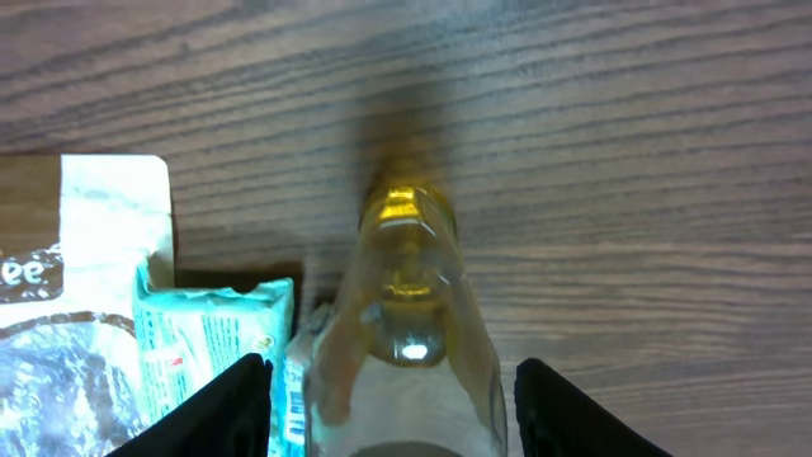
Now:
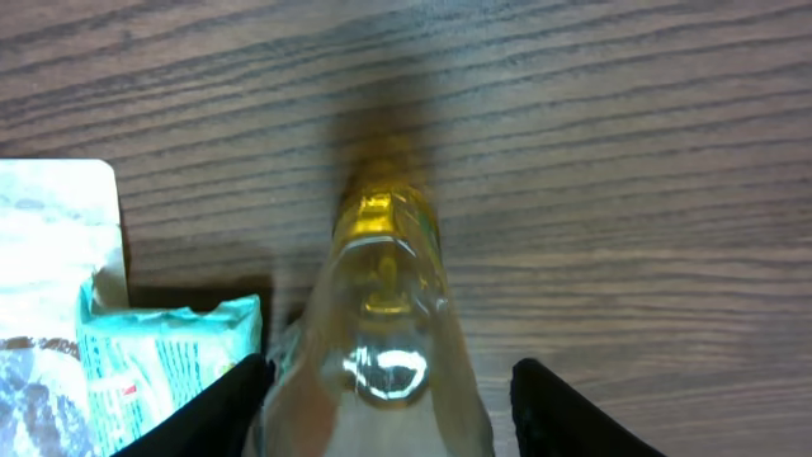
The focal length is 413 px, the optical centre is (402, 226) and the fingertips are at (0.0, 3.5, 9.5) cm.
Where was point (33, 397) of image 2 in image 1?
[92, 366]
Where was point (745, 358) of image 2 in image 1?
[744, 349]
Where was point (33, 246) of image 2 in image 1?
[98, 231]
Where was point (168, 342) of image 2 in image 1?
[212, 317]
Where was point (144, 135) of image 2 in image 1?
[194, 134]
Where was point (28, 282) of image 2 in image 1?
[92, 264]
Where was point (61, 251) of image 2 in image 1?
[121, 236]
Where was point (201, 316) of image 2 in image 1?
[242, 295]
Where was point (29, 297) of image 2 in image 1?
[92, 277]
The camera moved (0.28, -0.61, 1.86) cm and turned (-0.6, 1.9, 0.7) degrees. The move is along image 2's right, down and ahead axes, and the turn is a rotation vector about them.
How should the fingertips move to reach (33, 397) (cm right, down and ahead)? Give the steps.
Match in image 1: (92, 366)
Lens distortion: small
Corrected for the turn = (92, 366) rotated by (0.6, -1.9, -0.7) degrees = (73, 369)
Parallax in x = 73 - 33 = 40 px
Pixels from centre = 73 - 402 = -329 px
Depth = (focal length * move right - pixels from centre * move ahead) / parallax = (413 * 0.28 - (-329) * 1.86) / 40 = (115.64 - (-611.94)) / 40 = 727.58 / 40 = 18.2 cm
Right of the camera ≈ -16.5 cm
Down from the camera ≈ 7.6 cm
Offset = (right, down, depth) - fingertips = (-16.5, 7.6, 18.2) - (0.0, 3.5, 9.5) = (-16.5, 4.1, 8.7) cm
Between the fingers? no
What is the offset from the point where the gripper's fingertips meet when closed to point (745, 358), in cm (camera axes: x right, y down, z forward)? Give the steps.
Match in image 1: (744, 349)
Lens distortion: small
Corrected for the turn = (744, 349) rotated by (0.6, -1.9, -0.7) degrees = (722, 337)
Parallax in x = 722 - 745 = -23 px
Pixels from centre = 722 - 402 = 320 px
Depth = (focal length * move right - pixels from centre * move ahead) / parallax = (413 * 0.28 - 320 * 1.86) / (-23) = (115.64 - 595.2) / (-23) = -479.56 / (-23) = 20.9 cm
Right of the camera ≈ 17.6 cm
Down from the camera ≈ 6.7 cm
Offset = (right, down, depth) - fingertips = (17.6, 6.7, 20.9) - (0.0, 3.5, 9.5) = (17.6, 3.2, 11.4) cm
Between the fingers? no
